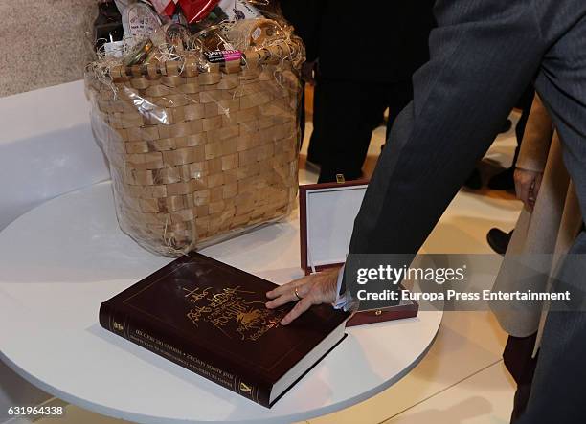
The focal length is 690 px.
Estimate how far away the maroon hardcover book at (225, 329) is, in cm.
92.0
